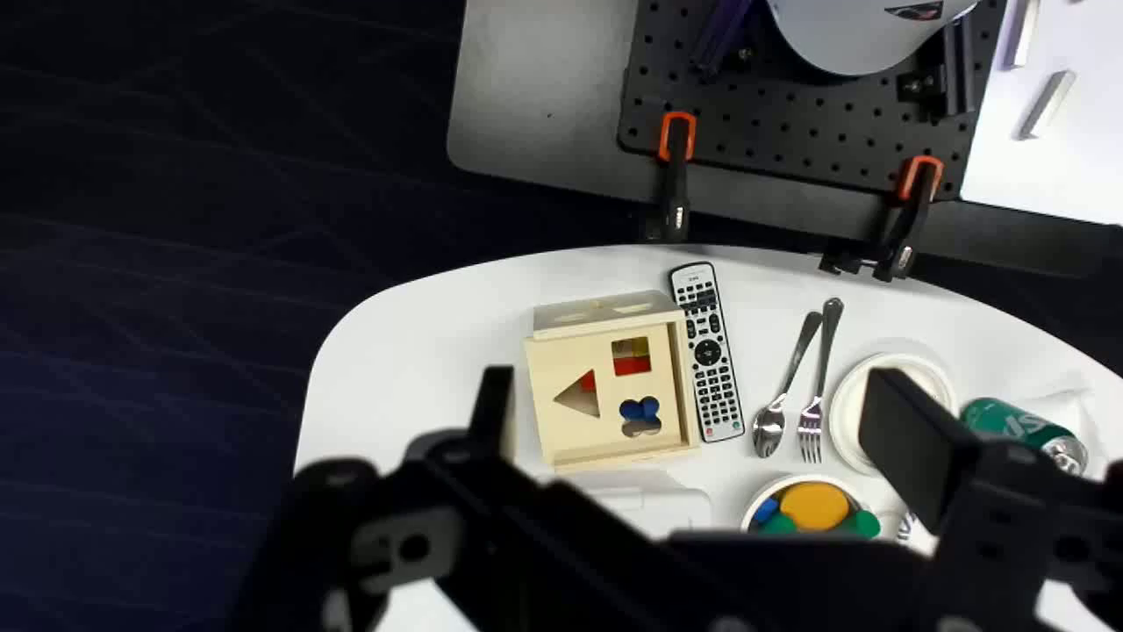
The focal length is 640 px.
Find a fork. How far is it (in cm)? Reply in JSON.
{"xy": [809, 431], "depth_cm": 74.9}
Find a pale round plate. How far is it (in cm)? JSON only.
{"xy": [844, 413], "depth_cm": 74.7}
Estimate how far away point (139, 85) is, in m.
1.38
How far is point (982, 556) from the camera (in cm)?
8.3
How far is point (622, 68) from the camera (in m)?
0.60
